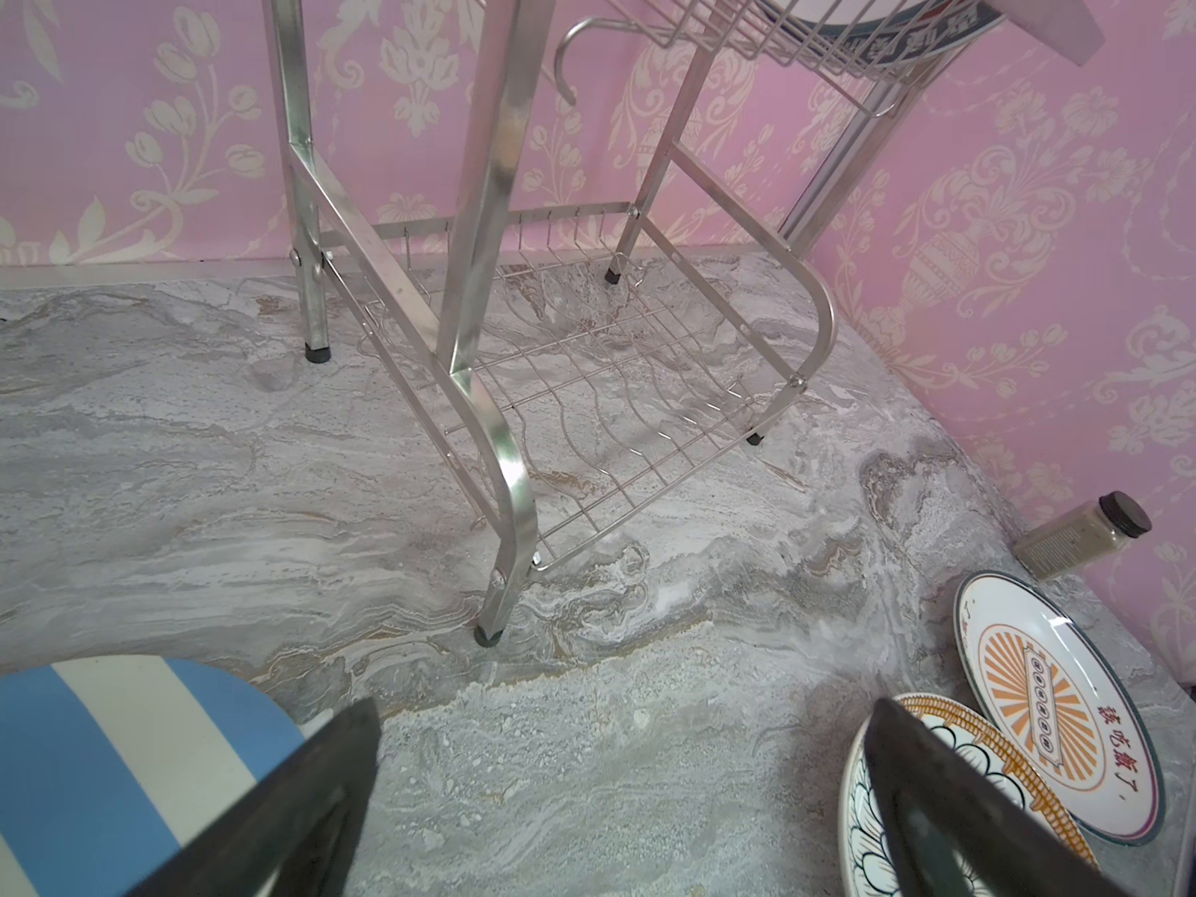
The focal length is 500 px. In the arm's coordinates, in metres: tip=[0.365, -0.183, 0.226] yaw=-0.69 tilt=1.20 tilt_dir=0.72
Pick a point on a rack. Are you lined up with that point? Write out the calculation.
Rack: pixel (584, 378)
Spot straight below the gripper: (454, 836)
Error right in the picture ≈ 0.053 m
Error up in the picture ≈ 0.316 m
Picture right, in the arm's axes = (cos(yaw), sin(yaw)) = (cos(-0.69), sin(-0.69)) = (0.771, -0.637)
Picture up, in the arm's axes = (-sin(yaw), cos(yaw)) = (0.637, 0.771)
Move = error right × picture right + error up × picture up = 0.053 × (0.771, -0.637) + 0.316 × (0.637, 0.771) = (0.242, 0.210) m
New position = tip + move = (0.365, -0.183) + (0.242, 0.210) = (0.607, 0.027) m
Length of the move = √(0.242² + 0.210²) = 0.320 m
Lined up (within 0.02 m)? 0.320 ≥ 0.02, so no
